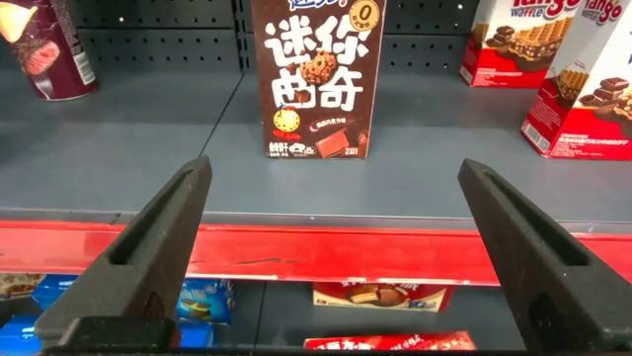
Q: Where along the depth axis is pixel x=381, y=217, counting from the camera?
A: Around 0.230 m.
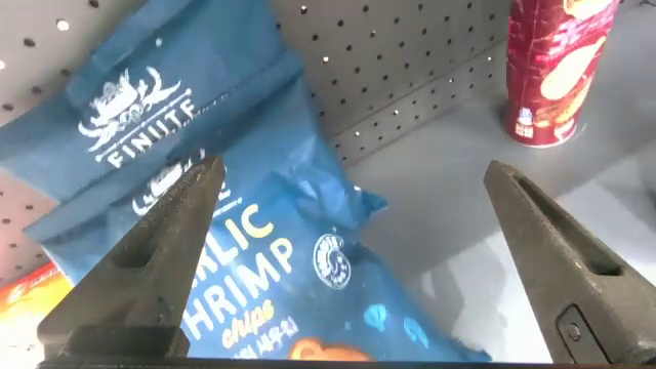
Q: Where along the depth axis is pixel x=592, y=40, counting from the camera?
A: Around 0.224 m.
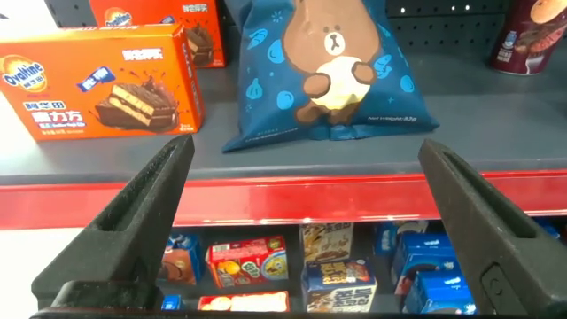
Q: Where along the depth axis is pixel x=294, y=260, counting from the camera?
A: Around 0.619 m.
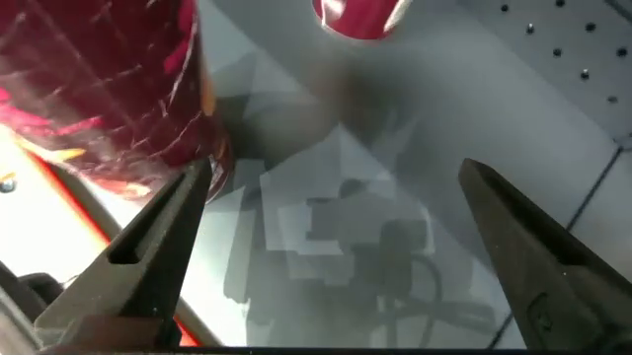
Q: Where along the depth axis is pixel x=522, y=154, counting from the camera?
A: Around 0.242 m.
